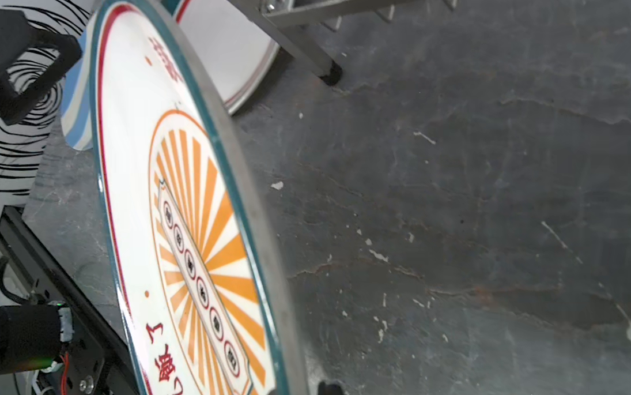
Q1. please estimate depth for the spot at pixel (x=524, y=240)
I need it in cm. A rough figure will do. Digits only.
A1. 20

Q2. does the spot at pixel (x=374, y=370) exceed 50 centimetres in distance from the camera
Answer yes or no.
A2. No

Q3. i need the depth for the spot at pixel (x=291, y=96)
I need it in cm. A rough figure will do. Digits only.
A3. 31

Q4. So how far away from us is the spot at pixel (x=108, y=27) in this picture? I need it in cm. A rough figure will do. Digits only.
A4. 15

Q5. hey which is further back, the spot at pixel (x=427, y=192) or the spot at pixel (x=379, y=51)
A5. spot at pixel (x=379, y=51)

